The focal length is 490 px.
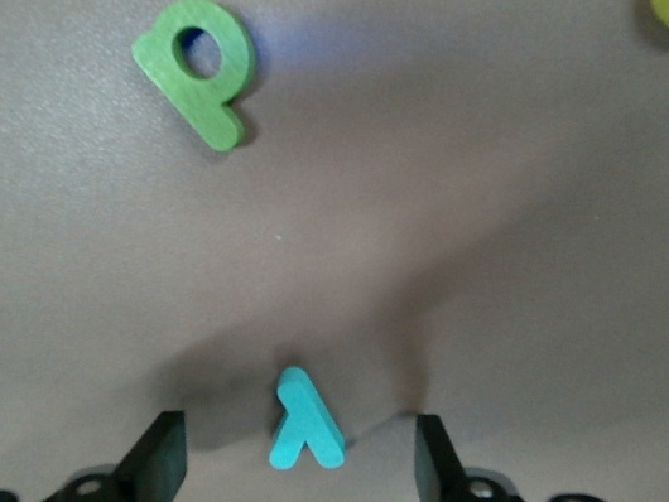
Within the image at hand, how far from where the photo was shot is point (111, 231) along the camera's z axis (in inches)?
5.35

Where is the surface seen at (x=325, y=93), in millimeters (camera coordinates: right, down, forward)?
(-2, -40, 124)

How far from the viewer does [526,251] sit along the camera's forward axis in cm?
13.8

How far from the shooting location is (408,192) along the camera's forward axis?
132 mm

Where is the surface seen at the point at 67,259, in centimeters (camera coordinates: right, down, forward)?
(-7.6, 0.2, 13.8)

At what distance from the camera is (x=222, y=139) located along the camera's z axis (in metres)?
0.121

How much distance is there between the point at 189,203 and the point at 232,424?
0.073 metres

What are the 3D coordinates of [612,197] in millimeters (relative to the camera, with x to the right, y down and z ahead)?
(76, -15, 133)

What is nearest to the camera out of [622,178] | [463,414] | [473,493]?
[473,493]

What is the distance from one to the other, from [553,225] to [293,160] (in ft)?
0.242

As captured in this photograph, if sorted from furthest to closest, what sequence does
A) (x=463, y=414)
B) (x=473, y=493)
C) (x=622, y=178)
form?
(x=463, y=414), (x=622, y=178), (x=473, y=493)

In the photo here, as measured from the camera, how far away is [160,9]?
11.8cm

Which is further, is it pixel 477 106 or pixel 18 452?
pixel 18 452

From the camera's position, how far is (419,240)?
136mm

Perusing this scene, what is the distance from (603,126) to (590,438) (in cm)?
10.0

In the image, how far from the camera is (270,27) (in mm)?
119

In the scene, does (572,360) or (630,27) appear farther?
(572,360)

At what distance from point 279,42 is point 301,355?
8.8cm

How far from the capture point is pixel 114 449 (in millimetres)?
160

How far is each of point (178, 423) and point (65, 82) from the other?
100 mm

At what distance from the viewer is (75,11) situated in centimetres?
11.8

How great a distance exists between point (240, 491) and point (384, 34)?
0.490ft
